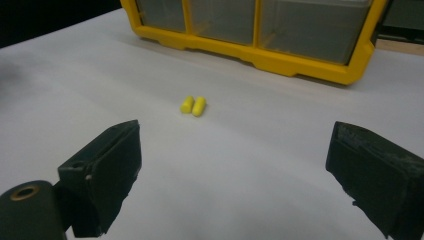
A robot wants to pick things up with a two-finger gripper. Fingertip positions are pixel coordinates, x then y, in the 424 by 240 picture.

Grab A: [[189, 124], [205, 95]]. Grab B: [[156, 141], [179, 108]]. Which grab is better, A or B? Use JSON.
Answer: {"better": "A", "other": "misses"}

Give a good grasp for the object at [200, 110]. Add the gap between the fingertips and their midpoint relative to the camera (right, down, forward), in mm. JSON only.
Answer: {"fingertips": [[189, 123], [208, 96]], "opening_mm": 50, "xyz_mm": [-14, -12, 252]}

